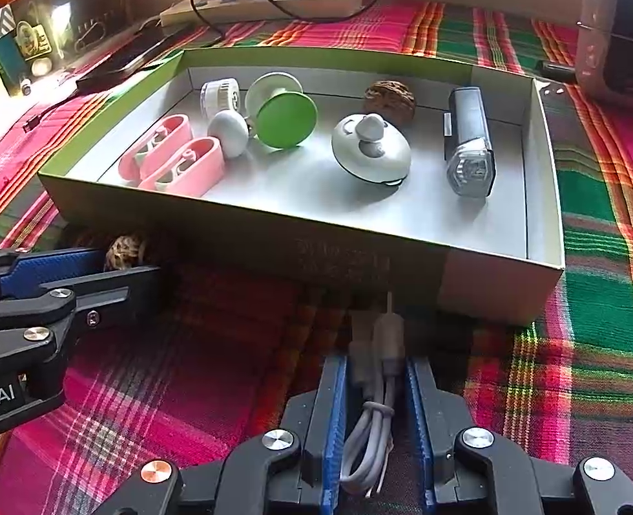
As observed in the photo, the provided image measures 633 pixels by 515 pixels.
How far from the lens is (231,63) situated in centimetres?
25.1

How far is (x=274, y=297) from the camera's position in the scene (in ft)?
0.50

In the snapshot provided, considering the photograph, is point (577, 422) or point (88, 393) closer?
point (577, 422)

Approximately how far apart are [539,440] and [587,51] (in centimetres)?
28.0

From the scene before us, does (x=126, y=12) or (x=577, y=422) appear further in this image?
(x=126, y=12)

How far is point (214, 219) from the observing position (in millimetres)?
141

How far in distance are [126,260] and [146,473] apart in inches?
3.58

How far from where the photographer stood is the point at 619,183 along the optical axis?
176 mm

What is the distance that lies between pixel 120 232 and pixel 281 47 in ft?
0.49

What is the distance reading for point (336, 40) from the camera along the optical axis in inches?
13.00

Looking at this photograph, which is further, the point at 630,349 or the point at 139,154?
the point at 139,154

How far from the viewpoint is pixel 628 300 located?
0.13 metres

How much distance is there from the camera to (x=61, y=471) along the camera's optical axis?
0.11 meters

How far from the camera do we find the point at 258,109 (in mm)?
189

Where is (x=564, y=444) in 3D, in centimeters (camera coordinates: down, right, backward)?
(6.2, 7.9, -10.1)

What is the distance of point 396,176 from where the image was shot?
179mm

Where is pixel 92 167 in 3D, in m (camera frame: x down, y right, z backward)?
(-0.053, -0.136, -0.207)

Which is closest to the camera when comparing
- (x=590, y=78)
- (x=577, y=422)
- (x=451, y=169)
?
(x=577, y=422)

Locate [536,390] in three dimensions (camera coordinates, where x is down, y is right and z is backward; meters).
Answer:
(0.046, 0.074, -0.115)

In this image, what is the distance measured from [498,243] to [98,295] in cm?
15.5

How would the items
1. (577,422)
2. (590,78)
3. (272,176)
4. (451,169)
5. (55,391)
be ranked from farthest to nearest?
1. (590,78)
2. (272,176)
3. (451,169)
4. (577,422)
5. (55,391)

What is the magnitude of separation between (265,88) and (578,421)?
0.704ft

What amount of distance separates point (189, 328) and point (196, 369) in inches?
0.70
